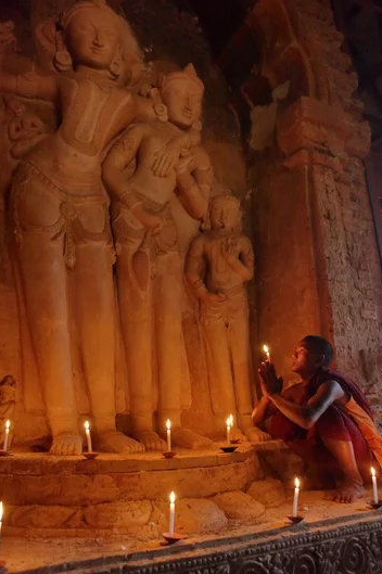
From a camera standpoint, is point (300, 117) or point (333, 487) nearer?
point (333, 487)

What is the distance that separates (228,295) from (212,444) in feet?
4.14

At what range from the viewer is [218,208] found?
15.3 ft

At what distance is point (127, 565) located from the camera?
2.20 m

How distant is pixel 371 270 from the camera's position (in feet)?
15.5

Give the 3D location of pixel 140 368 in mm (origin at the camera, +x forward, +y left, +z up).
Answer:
(3973, 381, -614)

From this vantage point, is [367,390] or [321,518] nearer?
[321,518]

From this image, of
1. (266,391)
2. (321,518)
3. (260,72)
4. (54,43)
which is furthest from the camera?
(260,72)

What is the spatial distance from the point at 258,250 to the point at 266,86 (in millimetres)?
1620

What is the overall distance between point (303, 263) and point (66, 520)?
275 centimetres

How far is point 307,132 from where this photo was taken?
4621 mm

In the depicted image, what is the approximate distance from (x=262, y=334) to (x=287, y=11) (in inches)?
119

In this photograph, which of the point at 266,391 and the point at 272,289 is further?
the point at 272,289

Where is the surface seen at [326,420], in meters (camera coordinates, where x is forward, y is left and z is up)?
(3.47, -0.89, -0.88)

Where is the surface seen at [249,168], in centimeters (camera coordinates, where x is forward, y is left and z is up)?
(525, -58, 119)

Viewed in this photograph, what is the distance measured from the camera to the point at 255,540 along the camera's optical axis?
2577mm

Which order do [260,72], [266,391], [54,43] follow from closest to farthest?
1. [266,391]
2. [54,43]
3. [260,72]

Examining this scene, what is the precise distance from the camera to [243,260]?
4595mm

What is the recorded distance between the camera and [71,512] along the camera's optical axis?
284 cm

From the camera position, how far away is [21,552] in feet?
7.86

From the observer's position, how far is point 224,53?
5.33 m

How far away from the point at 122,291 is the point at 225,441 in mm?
1445

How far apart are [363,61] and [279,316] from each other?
193 inches
